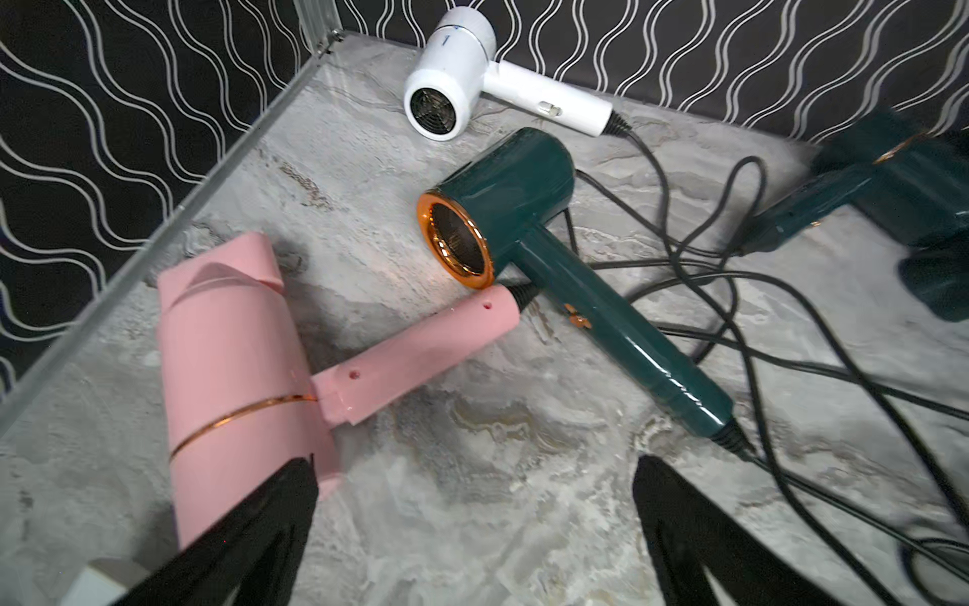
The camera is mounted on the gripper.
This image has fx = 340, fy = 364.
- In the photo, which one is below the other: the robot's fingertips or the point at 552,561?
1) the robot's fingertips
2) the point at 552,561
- 2
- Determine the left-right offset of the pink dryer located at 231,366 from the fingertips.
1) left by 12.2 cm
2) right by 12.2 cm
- 1
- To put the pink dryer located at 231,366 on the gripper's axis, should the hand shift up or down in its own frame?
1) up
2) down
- 2
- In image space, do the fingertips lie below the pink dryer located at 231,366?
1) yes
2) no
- 1
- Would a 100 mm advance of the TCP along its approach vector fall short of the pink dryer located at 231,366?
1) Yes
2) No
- 2
